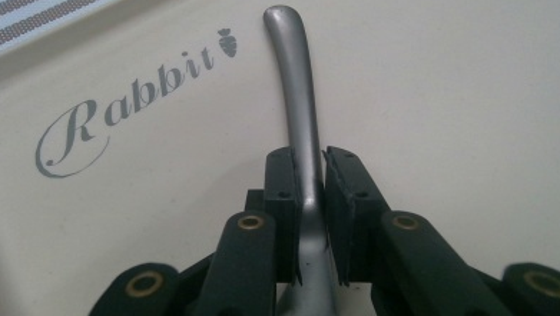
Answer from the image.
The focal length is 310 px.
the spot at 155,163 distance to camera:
0.12m
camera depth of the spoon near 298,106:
0.12m
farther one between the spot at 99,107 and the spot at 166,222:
The spot at 99,107
